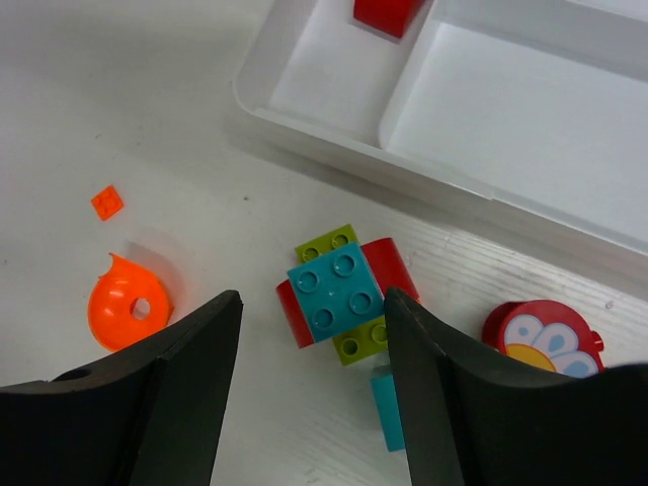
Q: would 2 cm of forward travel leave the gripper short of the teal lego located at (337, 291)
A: No
